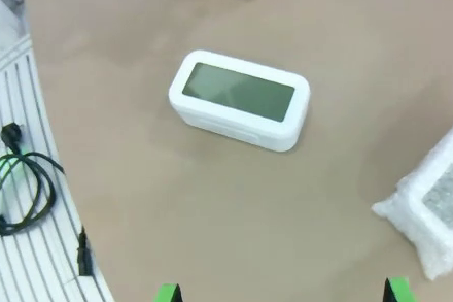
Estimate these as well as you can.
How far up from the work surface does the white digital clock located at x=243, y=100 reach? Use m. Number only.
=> 0.046
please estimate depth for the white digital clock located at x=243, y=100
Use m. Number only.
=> 0.357
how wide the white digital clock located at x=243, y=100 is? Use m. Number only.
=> 0.080
